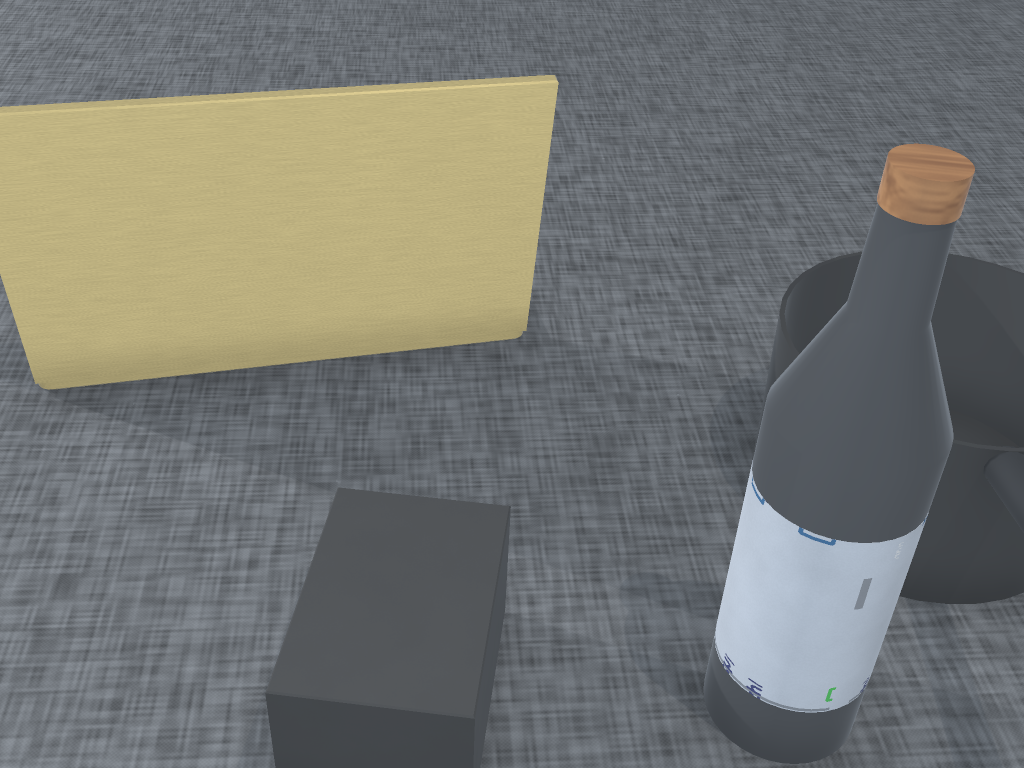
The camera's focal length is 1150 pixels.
How much farther than the bottle @ (x=841, y=484) is the laptop @ (x=270, y=225) from the camera?
Options: 18 cm | 54 cm | 26 cm | 37 cm
26 cm

Which is closer to where the photo was taken from, the point at (x=876, y=586) or the point at (x=231, y=125)?
Options: the point at (x=876, y=586) | the point at (x=231, y=125)
the point at (x=876, y=586)

Estimate how far from the lens the box @ (x=393, y=636) is.
Options: 51 cm | 36 cm | 25 cm
51 cm

How far do you reckon the laptop @ (x=270, y=225) is from the point at (x=892, y=671)?
Options: 94 cm | 21 cm | 44 cm | 10 cm
44 cm

How far is the point at (x=868, y=110) from where the picture was taken?
Options: 58 cm | 13 cm | 120 cm | 28 cm
120 cm

Report the point-to-point distance between the point at (x=117, y=249) and the box @ (x=393, y=636).
Options: 12 cm | 33 cm | 19 cm | 55 cm
33 cm

Kindly provide the distance between the bottle @ (x=841, y=484) and the point at (x=868, y=110).
Options: 10 cm | 21 cm | 42 cm | 85 cm
85 cm

Tell me how far into the scene the point at (x=117, y=249) sits, measured from the camera.
Options: 69 cm | 127 cm
69 cm

